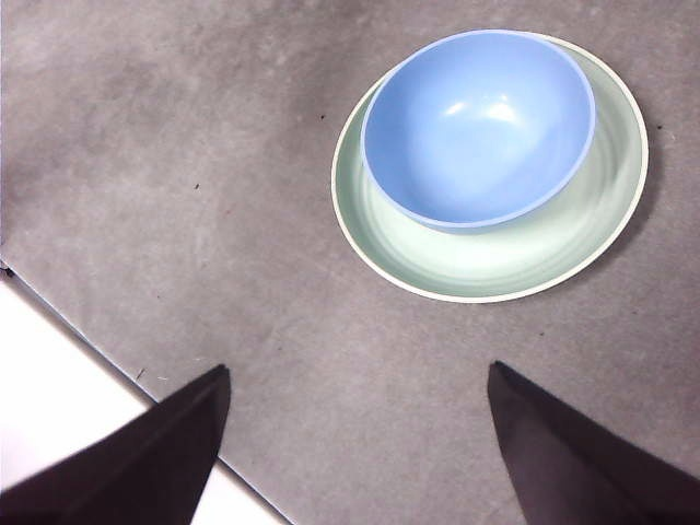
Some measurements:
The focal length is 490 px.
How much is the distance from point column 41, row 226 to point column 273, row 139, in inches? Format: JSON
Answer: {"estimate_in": 9.5}
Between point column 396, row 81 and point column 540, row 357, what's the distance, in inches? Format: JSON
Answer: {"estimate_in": 8.0}
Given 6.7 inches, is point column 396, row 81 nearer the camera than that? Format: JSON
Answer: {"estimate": false}
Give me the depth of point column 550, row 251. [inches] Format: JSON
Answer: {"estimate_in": 12.2}
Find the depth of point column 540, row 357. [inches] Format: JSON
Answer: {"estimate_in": 11.6}
